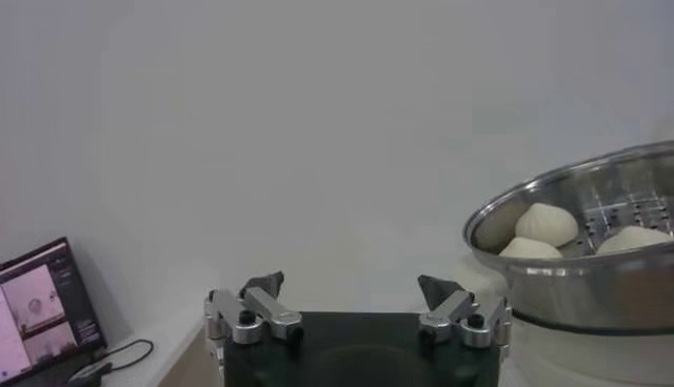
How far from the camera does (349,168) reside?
0.709m

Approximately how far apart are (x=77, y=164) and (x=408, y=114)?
70.1cm

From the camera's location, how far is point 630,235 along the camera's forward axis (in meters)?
0.329

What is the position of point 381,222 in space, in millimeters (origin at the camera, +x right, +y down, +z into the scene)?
(90, 57, 724)

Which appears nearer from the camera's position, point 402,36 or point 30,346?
point 402,36

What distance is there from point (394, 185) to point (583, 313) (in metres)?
0.438

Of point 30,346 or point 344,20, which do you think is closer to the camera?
point 344,20

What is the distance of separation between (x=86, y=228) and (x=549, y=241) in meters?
0.881

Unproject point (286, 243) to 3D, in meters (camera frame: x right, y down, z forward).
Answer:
(-0.110, 0.103, 0.739)

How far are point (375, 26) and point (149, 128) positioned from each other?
0.502 m

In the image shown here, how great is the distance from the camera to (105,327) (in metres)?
0.771

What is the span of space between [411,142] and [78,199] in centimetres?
71.7

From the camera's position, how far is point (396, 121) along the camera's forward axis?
2.261 ft

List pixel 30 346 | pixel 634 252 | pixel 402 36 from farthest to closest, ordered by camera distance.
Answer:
pixel 30 346
pixel 402 36
pixel 634 252

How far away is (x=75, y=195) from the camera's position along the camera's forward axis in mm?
739

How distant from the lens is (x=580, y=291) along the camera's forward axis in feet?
0.981

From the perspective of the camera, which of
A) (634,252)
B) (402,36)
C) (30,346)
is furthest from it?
(30,346)

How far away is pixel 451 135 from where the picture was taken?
68.7 cm

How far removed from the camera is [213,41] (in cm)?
68.2

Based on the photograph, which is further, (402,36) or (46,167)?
(46,167)

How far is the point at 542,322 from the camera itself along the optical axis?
13.30 inches

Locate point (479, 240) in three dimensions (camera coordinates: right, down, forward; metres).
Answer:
(0.191, 0.061, 0.467)

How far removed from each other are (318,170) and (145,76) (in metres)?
0.399
